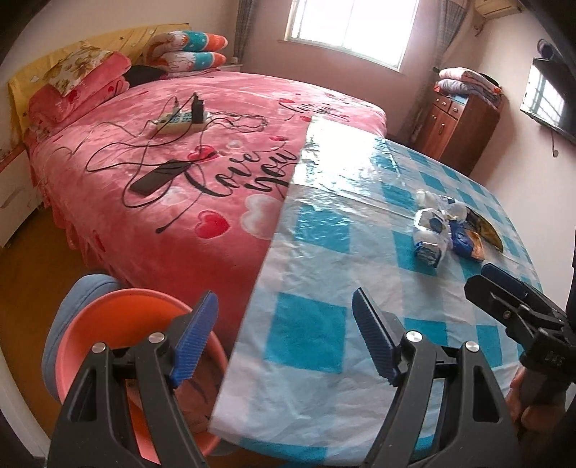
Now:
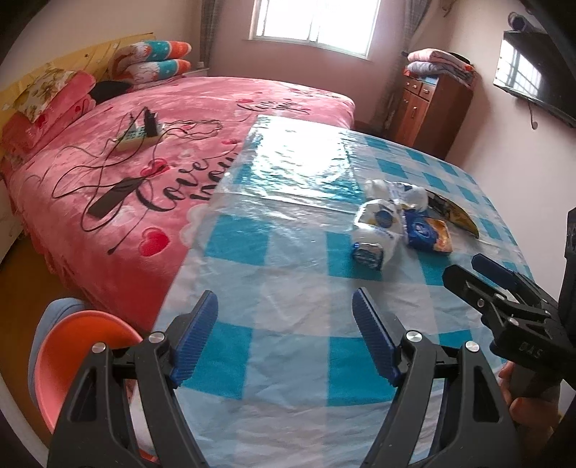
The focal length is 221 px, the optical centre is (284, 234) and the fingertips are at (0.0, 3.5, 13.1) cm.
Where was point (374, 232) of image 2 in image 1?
[433, 235]
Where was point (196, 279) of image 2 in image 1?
[290, 261]
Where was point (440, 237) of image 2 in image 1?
[475, 246]
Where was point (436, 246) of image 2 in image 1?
[473, 253]
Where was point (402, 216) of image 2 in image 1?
[448, 225]
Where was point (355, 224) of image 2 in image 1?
[416, 226]
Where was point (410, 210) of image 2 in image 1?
[453, 221]
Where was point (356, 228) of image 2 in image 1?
[418, 230]
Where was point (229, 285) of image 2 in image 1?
[322, 268]
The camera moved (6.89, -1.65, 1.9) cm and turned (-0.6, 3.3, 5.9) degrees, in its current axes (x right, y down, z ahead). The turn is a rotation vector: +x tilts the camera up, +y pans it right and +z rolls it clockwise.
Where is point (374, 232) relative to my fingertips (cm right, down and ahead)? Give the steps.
Same point in image 1: (433, 235)
Lens distortion: too large to triangulate
Estimated depth ≈ 20.1 cm
Right of the camera ≈ 8.7 cm
Down from the camera ≈ -0.2 cm
From the fingertips = (right, down, depth) - fingertips = (8.7, -0.2, 20.1) - (0.0, 3.5, 13.1) = (8.7, -3.7, 7.0) cm
Between the fingers? no
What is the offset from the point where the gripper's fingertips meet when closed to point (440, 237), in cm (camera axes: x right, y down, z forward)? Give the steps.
Same point in image 1: (475, 246)
Lens distortion: too large to triangulate
Estimated depth ≈ 23.1 cm
Right of the camera ≈ 19.9 cm
Down from the camera ≈ 0.3 cm
From the fingertips = (right, down, depth) - fingertips = (19.9, 0.3, 23.1) - (0.0, 3.5, 13.1) = (19.9, -3.2, 10.0) cm
Between the fingers? no
